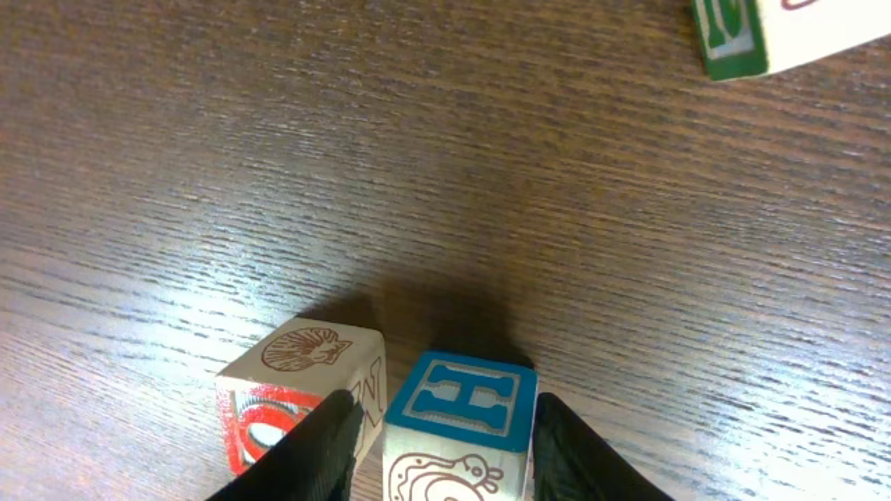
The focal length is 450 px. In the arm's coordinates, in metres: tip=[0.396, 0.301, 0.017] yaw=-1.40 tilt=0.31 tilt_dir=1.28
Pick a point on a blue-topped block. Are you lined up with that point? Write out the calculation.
Blue-topped block: at (465, 398)
Spot straight below the gripper: (440, 414)
Error right in the image ≈ 0.004 m
Error up in the image ≈ -0.001 m
Image right, in the arm's axes = (cos(yaw), sin(yaw)) = (cos(-1.40), sin(-1.40)) = (0.170, -0.985)
Image up, in the arm's axes = (-sin(yaw), cos(yaw)) = (0.985, 0.170)
Move = error right * image right + error up * image up = 0.004 * (0.170, -0.985) + (-0.001) * (0.985, 0.170) = (0.000, -0.004) m
Goal = tip + move = (0.396, 0.301) + (0.000, -0.004) = (0.396, 0.297) m
Length of the move = sqrt(0.000^2 + (-0.004)^2) = 0.004 m
Lined up (within 0.02 m)? 0.004 < 0.02, so yes
